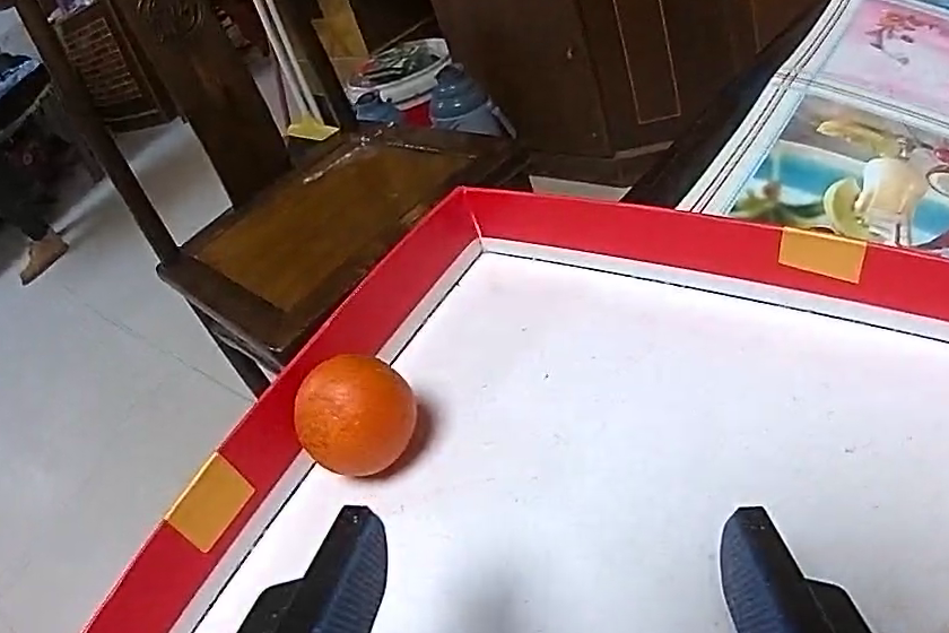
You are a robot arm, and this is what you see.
To reach the tray at pixel <834, 297>, which way would the orange at pixel <356, 416> need to slide across the image, right or left?
[A] left
[B] right
-> B
Is a finger opening of 0.8 inches wide enough for the orange at pixel <356, 416>?
[A] No
[B] Yes
-> A
Which direction on screen, down or up, brings the tray at pixel <834, 297> to the orange at pixel <356, 416>?
[A] down
[B] up
-> A
